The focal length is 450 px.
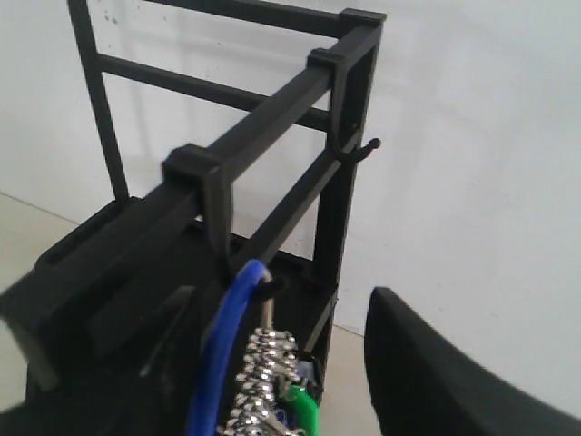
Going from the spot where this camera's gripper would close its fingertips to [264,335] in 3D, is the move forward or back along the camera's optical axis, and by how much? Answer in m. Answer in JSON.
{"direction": "forward", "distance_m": 0.091}

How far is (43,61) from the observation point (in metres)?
0.506

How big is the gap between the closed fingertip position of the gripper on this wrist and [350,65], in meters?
0.123

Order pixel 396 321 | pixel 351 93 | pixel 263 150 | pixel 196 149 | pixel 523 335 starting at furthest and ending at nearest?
pixel 523 335
pixel 351 93
pixel 263 150
pixel 196 149
pixel 396 321

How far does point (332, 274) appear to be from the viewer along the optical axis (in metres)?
0.342

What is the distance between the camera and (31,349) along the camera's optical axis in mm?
87

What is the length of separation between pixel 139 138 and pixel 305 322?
0.296m

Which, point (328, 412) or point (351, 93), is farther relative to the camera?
point (328, 412)

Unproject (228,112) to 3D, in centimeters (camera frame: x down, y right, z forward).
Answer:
(-8.2, -5.8, 42.6)

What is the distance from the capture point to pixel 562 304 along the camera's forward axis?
38.9 cm

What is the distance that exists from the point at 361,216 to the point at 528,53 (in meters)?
0.195

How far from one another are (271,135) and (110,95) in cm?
39.5

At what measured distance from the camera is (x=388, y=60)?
331 mm

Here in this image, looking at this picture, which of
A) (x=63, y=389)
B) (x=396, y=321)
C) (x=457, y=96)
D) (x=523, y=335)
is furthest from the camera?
(x=523, y=335)

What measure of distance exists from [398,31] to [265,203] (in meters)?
0.223

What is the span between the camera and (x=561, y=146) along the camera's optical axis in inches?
12.38

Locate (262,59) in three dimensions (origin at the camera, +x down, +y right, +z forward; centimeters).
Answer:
(-11.7, -2.2, 37.8)

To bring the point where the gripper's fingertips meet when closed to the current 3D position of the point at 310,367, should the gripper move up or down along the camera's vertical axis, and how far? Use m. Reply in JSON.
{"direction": "down", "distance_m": 0.062}

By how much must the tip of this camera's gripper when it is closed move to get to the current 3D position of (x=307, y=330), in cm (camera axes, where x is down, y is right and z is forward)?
(6.3, 1.4, 20.2)

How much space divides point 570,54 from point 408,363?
275mm

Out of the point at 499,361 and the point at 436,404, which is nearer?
the point at 436,404

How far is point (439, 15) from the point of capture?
30.0 centimetres

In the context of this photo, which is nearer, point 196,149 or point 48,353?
point 48,353

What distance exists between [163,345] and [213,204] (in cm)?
4.4

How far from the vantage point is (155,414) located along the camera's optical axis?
0.075 metres

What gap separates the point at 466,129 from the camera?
13.23 inches

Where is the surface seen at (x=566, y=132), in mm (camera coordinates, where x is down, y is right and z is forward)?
(-45, 189, 307)
